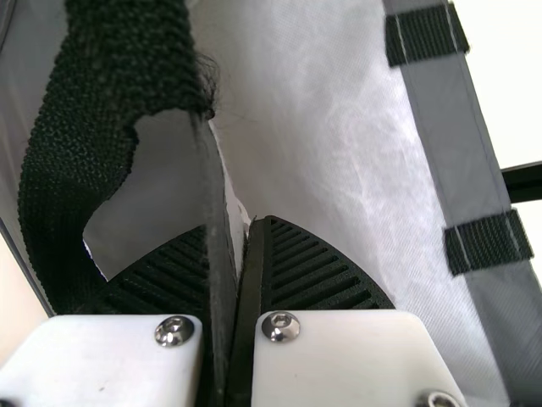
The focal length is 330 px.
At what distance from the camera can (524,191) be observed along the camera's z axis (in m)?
0.372

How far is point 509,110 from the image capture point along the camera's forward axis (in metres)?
0.358

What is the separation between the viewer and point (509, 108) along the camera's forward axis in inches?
14.07

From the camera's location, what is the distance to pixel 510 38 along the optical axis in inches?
13.14

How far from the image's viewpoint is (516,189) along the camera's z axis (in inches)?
14.87

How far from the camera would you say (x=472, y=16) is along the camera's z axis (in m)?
0.350

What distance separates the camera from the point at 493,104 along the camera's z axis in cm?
36.8

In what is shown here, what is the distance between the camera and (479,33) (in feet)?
1.155

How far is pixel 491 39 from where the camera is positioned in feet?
1.135
